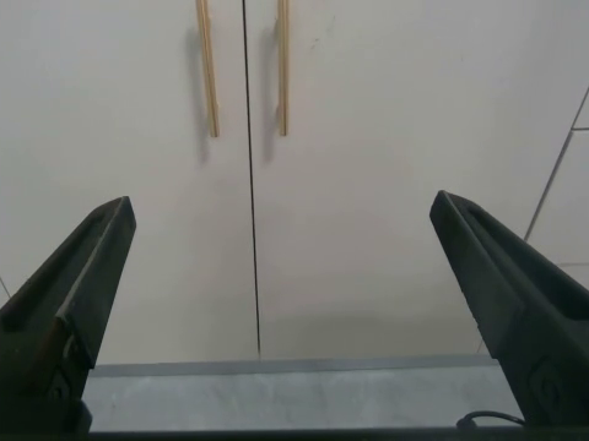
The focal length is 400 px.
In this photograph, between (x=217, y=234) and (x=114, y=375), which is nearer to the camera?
(x=217, y=234)

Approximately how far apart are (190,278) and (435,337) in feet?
1.44

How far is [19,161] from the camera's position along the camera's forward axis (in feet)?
1.53

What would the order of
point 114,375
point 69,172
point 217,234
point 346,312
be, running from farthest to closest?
1. point 114,375
2. point 346,312
3. point 217,234
4. point 69,172

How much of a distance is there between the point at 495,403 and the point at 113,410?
0.74 m

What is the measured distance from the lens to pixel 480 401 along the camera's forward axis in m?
0.81

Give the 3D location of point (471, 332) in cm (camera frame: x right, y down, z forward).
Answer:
(30.7, 19.6, 72.7)

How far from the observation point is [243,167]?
503mm

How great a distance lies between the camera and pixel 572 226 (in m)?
0.61

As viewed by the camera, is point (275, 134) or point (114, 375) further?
point (114, 375)

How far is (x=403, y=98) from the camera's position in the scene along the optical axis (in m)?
0.48

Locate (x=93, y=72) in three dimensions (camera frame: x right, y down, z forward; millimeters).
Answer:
(-220, -162, 420)

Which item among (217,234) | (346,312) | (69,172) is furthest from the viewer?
(346,312)

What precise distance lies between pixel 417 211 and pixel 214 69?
1.074 feet

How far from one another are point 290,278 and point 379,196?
0.18 m

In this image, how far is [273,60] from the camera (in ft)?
1.43

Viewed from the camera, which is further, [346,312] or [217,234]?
[346,312]

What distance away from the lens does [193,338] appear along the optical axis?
0.68m

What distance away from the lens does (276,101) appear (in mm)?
461

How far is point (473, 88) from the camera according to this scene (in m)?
0.48

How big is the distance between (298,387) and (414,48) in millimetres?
645

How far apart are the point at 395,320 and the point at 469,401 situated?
27.7 cm

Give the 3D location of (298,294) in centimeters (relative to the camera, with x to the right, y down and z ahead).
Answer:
(0.5, 11.7, 63.6)
